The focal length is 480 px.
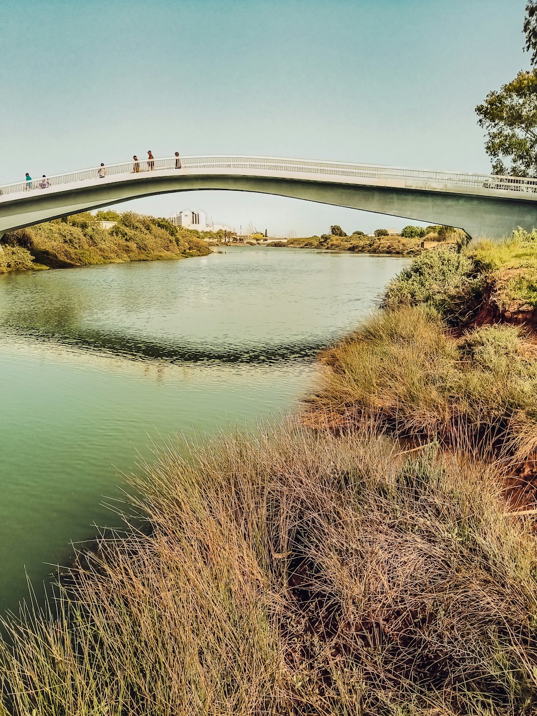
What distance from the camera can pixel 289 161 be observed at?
19766mm

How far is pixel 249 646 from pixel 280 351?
1055 centimetres

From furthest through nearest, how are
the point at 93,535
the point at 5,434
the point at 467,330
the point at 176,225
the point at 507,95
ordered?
1. the point at 176,225
2. the point at 507,95
3. the point at 467,330
4. the point at 5,434
5. the point at 93,535

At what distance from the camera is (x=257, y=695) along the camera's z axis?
7.55ft

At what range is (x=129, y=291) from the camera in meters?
26.8

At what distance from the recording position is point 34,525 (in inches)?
192

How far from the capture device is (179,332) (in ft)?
51.6

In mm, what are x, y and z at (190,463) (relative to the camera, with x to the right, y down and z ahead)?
(-910, 1235, 5648)

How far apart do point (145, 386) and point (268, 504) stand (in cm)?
648

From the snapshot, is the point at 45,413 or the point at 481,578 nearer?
the point at 481,578

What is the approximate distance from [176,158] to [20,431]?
16.8 m

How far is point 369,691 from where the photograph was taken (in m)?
2.47

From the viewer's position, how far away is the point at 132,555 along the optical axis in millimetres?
3967

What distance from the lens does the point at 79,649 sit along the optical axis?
3.07m

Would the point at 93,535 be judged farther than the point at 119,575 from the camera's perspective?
Yes

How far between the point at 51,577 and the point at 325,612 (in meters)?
2.35

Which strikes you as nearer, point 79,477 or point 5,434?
point 79,477

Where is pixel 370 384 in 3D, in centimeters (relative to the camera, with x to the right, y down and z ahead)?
(157, 41, 742)

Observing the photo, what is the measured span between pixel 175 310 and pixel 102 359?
27.3ft

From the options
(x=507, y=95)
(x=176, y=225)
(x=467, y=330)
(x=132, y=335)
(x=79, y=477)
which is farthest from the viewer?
(x=176, y=225)

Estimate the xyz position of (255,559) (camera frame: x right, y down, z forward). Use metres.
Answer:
(-0.09, 1.39, 3.33)

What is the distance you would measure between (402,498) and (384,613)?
1.06m

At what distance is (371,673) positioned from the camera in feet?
8.56
